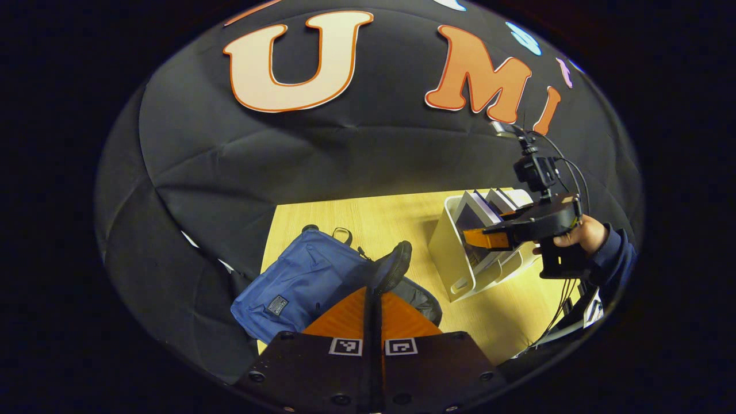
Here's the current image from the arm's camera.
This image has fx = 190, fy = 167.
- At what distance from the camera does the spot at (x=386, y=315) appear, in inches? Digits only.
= 3.7
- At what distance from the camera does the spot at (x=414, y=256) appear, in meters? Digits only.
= 0.495
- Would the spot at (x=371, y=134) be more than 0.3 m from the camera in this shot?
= Yes
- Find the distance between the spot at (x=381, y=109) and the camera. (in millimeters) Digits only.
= 373
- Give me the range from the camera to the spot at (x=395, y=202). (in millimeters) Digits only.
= 654
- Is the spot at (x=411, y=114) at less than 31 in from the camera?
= Yes
